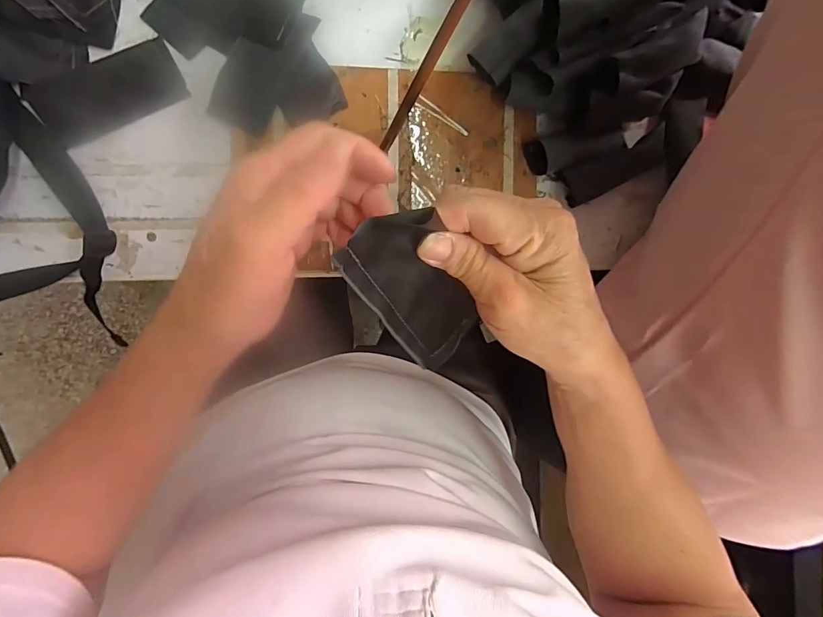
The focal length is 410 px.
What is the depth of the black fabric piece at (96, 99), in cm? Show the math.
Opposite edges: (40, 119), (179, 68)
Real span ≈ 12.3 cm
Span in pixels = √((179 - 40)² + (119 - 68)²) = 148 px
Distance from the camera = focal length × real span / span in pixels = 410 × 12.3 / 148 = 34.1 cm
